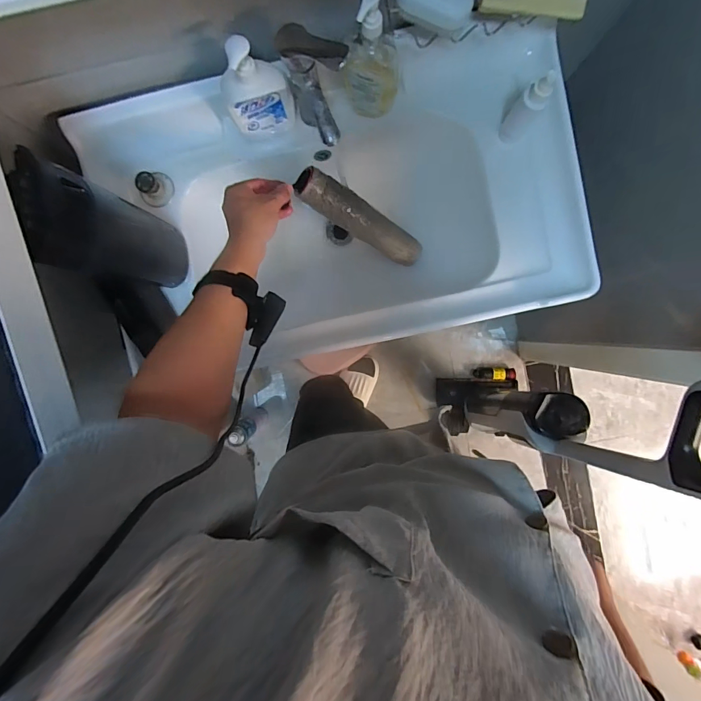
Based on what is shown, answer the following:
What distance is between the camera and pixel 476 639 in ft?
0.652

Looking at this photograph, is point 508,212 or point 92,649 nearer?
point 92,649

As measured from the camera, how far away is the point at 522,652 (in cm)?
21.0

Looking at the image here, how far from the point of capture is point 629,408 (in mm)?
1492

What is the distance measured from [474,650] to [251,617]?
10.9 centimetres

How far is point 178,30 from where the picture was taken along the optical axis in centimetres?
55.1

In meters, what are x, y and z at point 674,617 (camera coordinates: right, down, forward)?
(1.180, 0.971, 1.471)

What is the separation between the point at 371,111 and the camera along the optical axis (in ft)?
2.257

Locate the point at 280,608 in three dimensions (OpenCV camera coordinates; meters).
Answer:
(-0.029, 0.109, 0.170)

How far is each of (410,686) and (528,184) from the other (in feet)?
2.376

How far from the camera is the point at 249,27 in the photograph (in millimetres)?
568

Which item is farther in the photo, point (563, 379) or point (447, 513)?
point (563, 379)

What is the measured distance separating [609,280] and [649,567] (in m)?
1.163

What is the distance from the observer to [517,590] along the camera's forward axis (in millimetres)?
259

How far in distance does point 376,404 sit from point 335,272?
72.8 centimetres

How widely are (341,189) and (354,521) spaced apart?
55.2cm

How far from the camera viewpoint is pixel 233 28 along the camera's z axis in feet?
1.849

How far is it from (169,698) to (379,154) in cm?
78.2

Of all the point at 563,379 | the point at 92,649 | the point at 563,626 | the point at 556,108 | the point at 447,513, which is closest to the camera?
the point at 92,649

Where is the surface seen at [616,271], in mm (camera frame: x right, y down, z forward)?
(649, -194, 987)

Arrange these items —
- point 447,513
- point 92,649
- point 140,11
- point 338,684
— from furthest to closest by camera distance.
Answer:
point 140,11
point 447,513
point 338,684
point 92,649

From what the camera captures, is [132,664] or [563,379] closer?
[132,664]

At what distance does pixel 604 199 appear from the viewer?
3.021 ft
